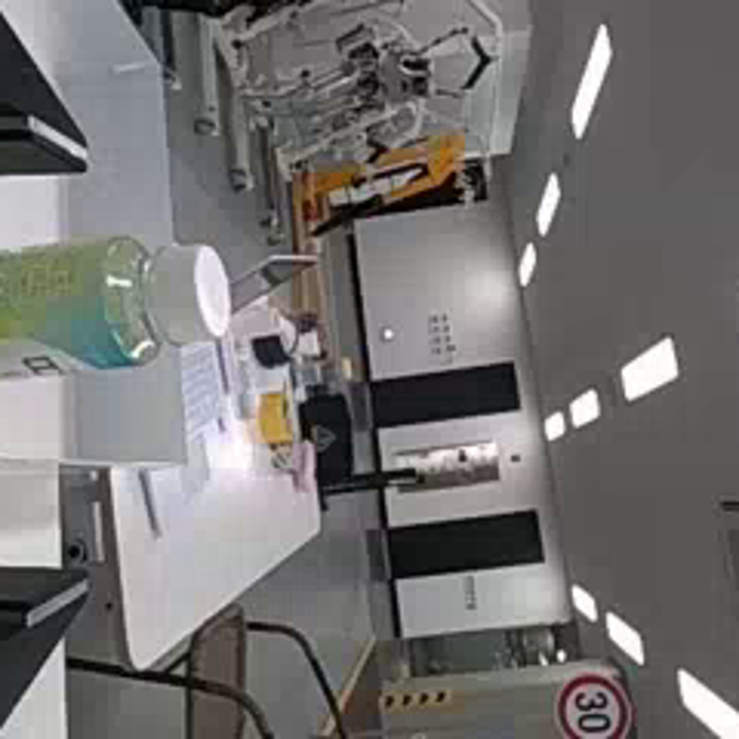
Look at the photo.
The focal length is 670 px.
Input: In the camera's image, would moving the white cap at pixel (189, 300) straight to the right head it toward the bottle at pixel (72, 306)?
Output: no
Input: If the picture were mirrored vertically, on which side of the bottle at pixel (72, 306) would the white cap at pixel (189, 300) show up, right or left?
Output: right
